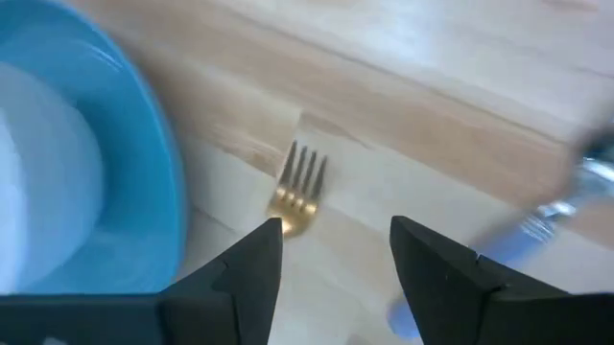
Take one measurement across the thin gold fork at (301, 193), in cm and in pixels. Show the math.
Actual span ~ 2.6 cm
Edge pixels: (278, 184), (318, 200)
Span in the image = sqrt((318 - 278)**2 + (200 - 184)**2) = 43 px
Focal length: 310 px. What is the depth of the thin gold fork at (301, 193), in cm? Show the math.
Depth = focal length * actual span / span in the image = 310 * 2.6 / 43 = 18.7 cm
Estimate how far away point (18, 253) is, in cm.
14.6
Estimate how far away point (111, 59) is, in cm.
20.7
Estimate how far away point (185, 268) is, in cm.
22.2
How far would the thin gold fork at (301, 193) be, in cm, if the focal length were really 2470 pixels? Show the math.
Depth = focal length * actual span / span in the image = 2470 * 2.6 / 43 = 149.3 cm
